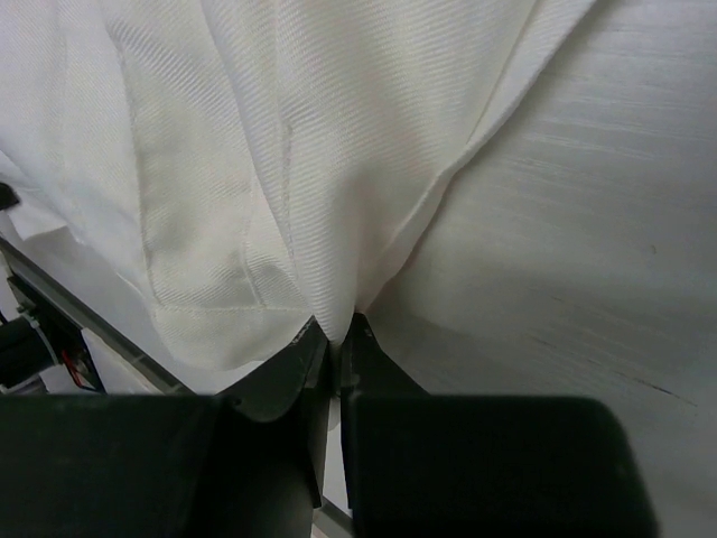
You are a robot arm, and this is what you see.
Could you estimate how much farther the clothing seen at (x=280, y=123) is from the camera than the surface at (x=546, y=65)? 21 mm
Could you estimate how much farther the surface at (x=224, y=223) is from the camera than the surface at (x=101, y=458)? 128 mm
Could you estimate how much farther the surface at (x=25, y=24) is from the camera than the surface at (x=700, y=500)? 69 mm
